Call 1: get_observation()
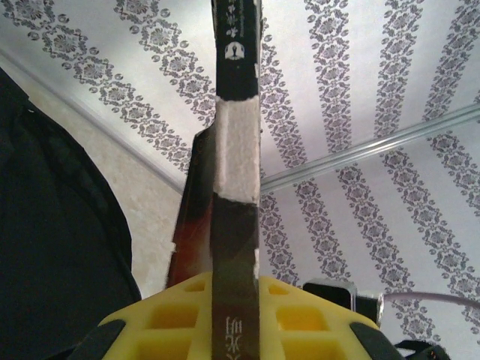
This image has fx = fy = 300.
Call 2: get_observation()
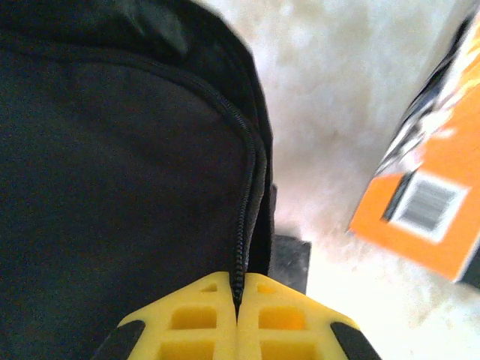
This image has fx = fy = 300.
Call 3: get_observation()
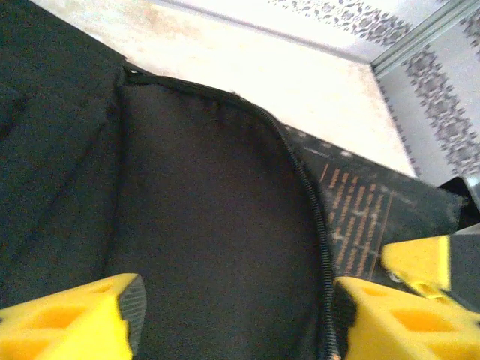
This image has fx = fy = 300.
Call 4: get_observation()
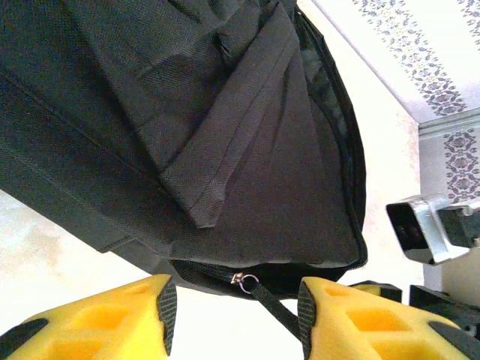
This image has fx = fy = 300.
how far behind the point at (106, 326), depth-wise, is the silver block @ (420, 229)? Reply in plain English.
Approximately 0.111 meters.
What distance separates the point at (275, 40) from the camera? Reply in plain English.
The camera is 0.229 meters from the point at (275, 40).
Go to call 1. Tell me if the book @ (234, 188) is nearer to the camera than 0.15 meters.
yes
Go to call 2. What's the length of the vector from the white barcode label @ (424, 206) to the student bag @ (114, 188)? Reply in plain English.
~0.200 meters
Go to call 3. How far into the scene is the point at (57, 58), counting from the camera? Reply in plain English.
Looks like 0.232 meters.
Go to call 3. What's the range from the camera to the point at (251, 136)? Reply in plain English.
Roughly 0.224 meters.
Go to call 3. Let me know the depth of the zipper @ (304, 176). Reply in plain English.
I'd say 0.202 meters.
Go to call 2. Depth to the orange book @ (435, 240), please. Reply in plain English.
About 0.168 meters.
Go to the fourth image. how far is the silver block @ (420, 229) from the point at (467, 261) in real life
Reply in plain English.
About 0.034 meters apart.
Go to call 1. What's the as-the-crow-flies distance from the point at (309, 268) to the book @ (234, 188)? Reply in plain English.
Looks like 0.819 meters.
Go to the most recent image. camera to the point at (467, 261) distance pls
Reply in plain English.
It's 0.180 meters away.
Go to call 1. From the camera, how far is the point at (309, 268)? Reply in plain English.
0.818 meters.
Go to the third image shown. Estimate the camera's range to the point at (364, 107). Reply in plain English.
Estimated at 0.641 meters.
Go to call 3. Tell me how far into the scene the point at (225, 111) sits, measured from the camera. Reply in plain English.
The point at (225, 111) sits about 0.234 meters away.
